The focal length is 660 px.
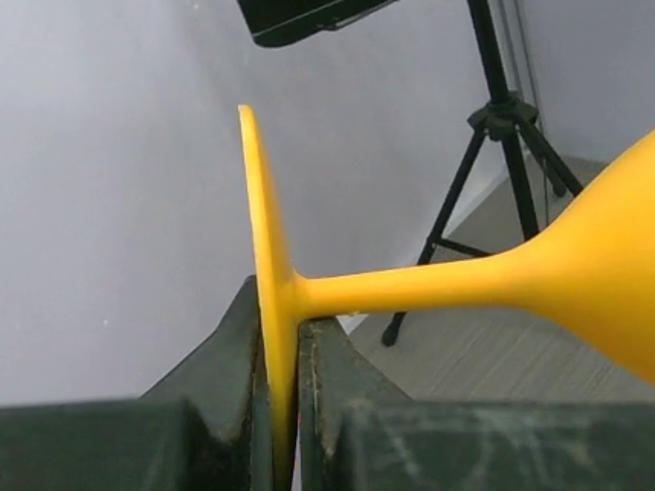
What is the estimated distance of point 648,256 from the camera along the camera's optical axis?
12.1 cm

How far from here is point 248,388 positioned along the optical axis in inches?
3.54

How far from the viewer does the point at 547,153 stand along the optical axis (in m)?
0.652

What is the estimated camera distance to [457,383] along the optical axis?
0.765 metres

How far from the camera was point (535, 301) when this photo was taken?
0.131 meters

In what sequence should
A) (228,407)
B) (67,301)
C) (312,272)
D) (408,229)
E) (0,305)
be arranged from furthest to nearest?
1. (408,229)
2. (312,272)
3. (67,301)
4. (0,305)
5. (228,407)

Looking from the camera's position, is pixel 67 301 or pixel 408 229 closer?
pixel 67 301

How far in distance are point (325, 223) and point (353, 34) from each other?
239 millimetres

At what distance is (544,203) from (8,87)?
2.337ft

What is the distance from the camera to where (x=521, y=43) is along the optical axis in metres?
0.993

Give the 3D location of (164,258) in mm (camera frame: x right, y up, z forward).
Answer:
(-178, -14, 714)

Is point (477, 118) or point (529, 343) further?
point (529, 343)

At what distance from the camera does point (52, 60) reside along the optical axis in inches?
23.28

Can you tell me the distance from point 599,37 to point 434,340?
47.6cm

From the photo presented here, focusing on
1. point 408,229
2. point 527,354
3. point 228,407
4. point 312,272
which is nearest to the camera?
point 228,407

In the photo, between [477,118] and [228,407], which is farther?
[477,118]

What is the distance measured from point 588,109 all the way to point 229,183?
0.572 metres

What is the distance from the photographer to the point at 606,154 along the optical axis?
3.335 ft

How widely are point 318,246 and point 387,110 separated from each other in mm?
203

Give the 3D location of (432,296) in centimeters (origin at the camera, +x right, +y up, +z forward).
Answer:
(2.0, -1.0, 12.9)

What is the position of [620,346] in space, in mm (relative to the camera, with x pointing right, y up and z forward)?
(58, -20, 132)

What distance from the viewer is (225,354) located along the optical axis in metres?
0.102

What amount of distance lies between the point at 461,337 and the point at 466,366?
4.6cm
